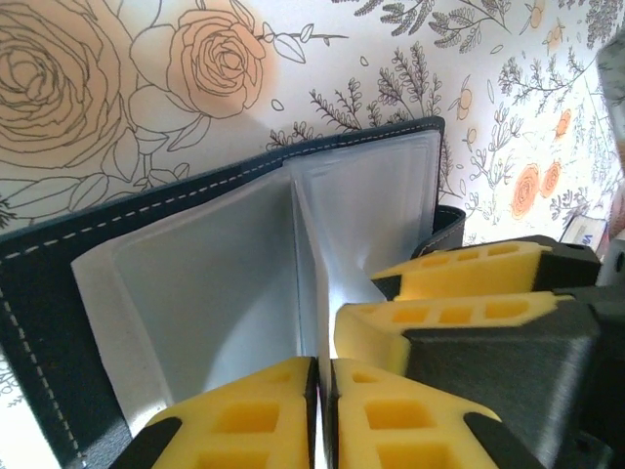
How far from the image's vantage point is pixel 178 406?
6.8 cm

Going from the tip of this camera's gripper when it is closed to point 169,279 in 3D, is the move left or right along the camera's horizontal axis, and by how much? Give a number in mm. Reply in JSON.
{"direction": "left", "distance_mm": 41}

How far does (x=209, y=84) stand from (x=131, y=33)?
0.020m

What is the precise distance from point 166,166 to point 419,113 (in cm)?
10.4

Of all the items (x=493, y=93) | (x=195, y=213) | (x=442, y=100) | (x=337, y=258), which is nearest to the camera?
(x=195, y=213)

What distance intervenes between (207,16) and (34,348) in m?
0.088

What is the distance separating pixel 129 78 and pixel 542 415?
11.7 centimetres

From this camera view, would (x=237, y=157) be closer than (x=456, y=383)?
No

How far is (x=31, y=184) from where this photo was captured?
0.263ft

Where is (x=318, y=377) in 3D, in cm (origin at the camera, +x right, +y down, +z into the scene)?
(0.1, 3.3, 8.8)

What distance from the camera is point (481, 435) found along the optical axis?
5.8cm

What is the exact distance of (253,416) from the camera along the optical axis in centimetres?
7.1

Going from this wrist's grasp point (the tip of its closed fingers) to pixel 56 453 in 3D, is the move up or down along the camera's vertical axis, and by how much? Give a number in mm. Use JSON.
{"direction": "down", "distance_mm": 22}

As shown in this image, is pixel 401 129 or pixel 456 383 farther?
pixel 401 129

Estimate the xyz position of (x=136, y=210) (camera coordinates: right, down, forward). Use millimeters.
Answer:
(-44, -6, 94)

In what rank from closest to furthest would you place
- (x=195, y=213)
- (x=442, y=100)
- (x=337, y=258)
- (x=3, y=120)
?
1. (x=3, y=120)
2. (x=195, y=213)
3. (x=337, y=258)
4. (x=442, y=100)

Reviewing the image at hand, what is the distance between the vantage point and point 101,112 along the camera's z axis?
8.4 centimetres

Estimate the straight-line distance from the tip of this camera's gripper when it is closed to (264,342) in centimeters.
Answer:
3.9

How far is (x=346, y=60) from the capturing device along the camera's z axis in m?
0.123

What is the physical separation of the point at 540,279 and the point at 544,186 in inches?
6.91

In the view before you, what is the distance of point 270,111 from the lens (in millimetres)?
111

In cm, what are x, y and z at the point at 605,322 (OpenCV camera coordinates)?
(5.9, 1.8, 7.6)

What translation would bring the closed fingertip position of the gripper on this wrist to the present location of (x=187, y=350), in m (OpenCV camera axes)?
(-0.038, -0.001, 0.015)

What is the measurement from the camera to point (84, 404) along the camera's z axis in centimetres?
9.5

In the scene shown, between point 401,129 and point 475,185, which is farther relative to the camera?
point 475,185

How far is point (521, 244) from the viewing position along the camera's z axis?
13.3 cm
